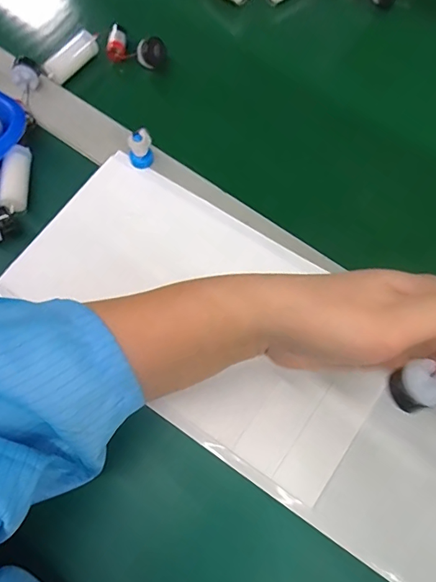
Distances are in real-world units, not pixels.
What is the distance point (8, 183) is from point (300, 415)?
0.271 metres

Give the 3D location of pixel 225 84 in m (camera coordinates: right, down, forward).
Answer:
(0.007, -0.204, 0.479)

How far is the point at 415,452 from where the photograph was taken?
11.25 inches

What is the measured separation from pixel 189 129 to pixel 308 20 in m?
0.155

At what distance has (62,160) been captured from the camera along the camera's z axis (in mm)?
382

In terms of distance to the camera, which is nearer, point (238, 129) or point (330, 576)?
point (330, 576)

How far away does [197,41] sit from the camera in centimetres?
45.8

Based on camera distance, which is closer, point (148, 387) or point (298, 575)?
point (148, 387)

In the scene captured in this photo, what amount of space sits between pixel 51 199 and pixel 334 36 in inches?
13.06

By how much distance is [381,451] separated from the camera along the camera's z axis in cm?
28.8

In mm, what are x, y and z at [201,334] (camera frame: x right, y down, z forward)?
(-8, 22, 223)

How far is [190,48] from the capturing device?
1.495 feet

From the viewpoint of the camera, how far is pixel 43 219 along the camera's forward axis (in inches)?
14.05

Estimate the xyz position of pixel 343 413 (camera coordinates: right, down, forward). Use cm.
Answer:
(8.1, 8.0, 29.2)

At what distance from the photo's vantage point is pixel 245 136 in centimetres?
52.1

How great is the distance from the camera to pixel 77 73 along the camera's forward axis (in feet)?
1.390

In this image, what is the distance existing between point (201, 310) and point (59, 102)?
10.86 inches

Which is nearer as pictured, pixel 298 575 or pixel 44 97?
pixel 298 575

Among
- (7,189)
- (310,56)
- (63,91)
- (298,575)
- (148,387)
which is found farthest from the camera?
(310,56)

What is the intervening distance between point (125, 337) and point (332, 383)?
0.144m

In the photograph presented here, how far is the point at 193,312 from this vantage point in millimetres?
227

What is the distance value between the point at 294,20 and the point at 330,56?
52mm

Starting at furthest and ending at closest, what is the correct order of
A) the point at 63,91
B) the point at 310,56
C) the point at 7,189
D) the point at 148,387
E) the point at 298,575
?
the point at 310,56 → the point at 63,91 → the point at 7,189 → the point at 298,575 → the point at 148,387
